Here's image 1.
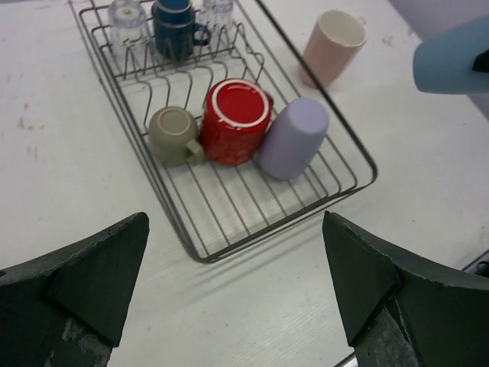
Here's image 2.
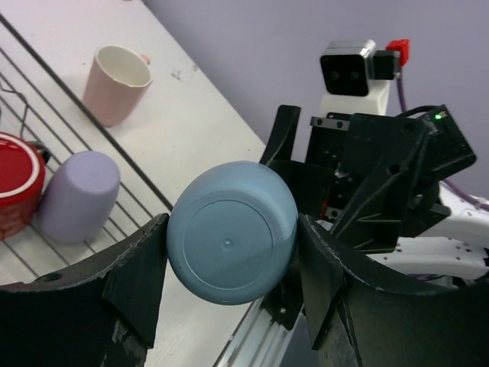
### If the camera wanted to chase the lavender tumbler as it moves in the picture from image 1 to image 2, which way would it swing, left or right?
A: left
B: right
A

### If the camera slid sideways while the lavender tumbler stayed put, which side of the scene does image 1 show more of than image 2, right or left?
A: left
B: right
A

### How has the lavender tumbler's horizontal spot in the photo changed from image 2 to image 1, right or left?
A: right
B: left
A

